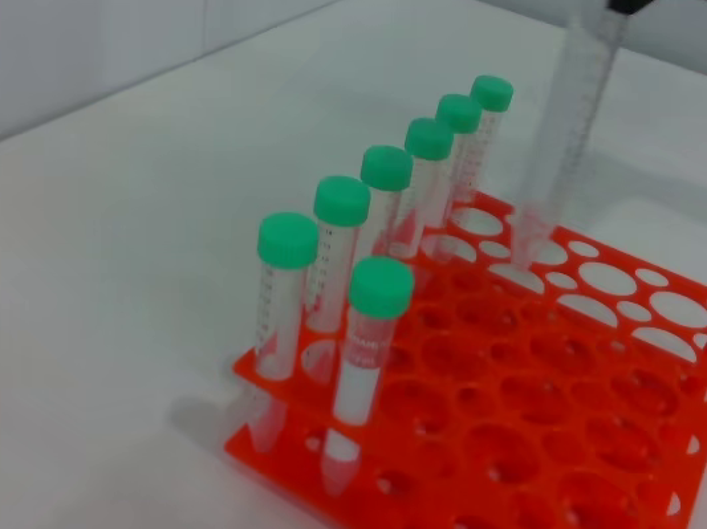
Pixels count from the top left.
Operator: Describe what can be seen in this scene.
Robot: A red rack with many round holes sits on a pale surface, holding several clear tubes with green caps along one side. One capped tube near the front contains something white. A blurry clear tube-like object is above the rack at the upper right.
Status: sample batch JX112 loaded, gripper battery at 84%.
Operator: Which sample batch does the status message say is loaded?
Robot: JX112
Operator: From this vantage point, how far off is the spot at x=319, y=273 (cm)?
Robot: ~31.9 cm
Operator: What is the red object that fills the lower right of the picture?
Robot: A tube rack
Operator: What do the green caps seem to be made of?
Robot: Plastic
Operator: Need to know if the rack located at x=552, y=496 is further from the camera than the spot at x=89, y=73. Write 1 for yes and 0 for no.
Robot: 0
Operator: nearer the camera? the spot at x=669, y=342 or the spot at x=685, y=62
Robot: The spot at x=669, y=342
